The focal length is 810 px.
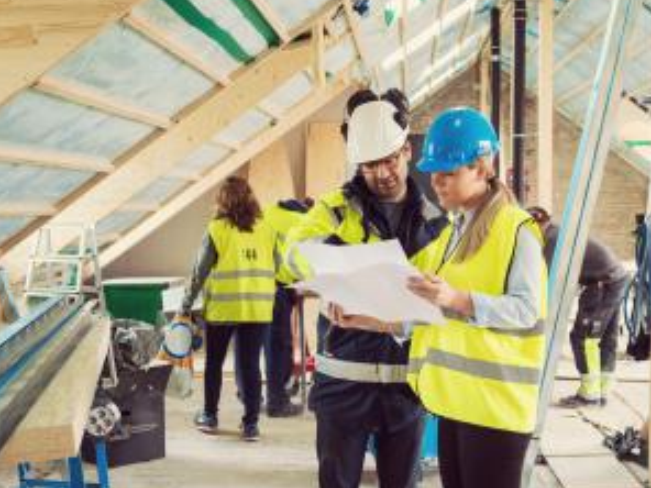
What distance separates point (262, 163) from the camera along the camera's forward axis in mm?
8200

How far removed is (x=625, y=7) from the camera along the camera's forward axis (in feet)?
11.5

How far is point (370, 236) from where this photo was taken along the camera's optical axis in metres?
2.45

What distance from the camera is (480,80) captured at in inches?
532

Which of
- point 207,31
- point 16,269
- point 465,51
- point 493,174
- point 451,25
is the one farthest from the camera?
point 465,51

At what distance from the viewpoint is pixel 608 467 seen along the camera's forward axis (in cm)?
420

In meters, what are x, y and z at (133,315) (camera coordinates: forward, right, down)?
(7.18, -1.66, 0.61)

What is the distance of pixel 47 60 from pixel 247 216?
7.06 ft

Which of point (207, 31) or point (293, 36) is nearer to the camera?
point (207, 31)

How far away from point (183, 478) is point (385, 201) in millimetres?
2271

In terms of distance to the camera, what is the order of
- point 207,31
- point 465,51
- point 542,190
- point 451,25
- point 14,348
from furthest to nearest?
point 465,51 → point 451,25 → point 542,190 → point 207,31 → point 14,348

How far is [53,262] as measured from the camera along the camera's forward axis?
18.4 ft

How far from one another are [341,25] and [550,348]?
2891 mm

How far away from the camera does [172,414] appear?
5288 mm

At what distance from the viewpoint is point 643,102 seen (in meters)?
10.6

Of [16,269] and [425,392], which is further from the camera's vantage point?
[16,269]

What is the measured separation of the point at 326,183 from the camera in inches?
328

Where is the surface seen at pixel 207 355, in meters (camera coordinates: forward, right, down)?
(4.86, -0.69, 0.65)

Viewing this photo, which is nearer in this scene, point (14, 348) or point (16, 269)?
point (14, 348)

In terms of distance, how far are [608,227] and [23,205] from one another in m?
10.9

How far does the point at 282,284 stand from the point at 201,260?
561 millimetres

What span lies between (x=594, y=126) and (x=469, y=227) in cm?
170

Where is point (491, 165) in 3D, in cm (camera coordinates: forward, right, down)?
(215, 45, -21)
